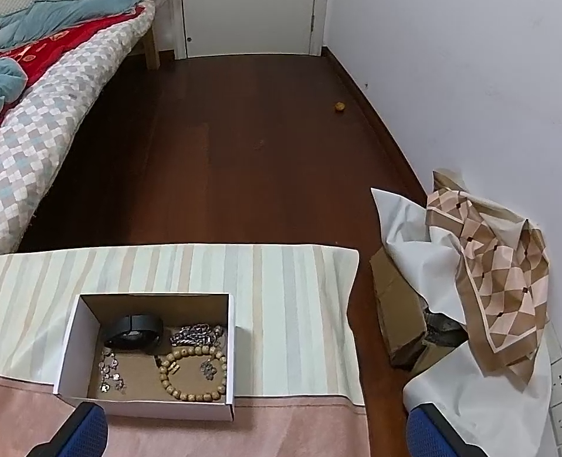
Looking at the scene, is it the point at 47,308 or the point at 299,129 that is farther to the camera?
the point at 299,129

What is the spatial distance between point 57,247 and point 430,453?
4.088ft

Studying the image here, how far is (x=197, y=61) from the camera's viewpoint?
83.30 inches

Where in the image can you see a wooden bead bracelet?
(195, 368)

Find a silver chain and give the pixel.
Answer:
(197, 337)

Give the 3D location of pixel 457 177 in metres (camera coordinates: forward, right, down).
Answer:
(0.968, 0.514, -0.169)

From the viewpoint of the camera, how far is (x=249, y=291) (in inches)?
17.98

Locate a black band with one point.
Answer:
[134, 332]

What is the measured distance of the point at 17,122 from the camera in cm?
69.3

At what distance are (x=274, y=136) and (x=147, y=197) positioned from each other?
0.60 metres

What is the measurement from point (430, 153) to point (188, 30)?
66.78 inches

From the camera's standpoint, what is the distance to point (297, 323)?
431 mm

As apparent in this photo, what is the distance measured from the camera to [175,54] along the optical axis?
212.5cm

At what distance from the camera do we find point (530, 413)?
1.839 ft

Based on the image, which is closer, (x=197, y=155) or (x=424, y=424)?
(x=424, y=424)

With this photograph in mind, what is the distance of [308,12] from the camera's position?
6.638 feet

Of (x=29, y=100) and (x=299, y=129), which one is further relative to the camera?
(x=299, y=129)

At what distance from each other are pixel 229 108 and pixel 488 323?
1443mm

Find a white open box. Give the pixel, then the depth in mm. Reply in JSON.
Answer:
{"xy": [71, 350], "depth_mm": 321}

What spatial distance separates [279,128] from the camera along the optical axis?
5.174 feet

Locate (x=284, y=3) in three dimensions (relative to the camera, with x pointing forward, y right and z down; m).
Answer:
(1.965, 0.046, -1.434)
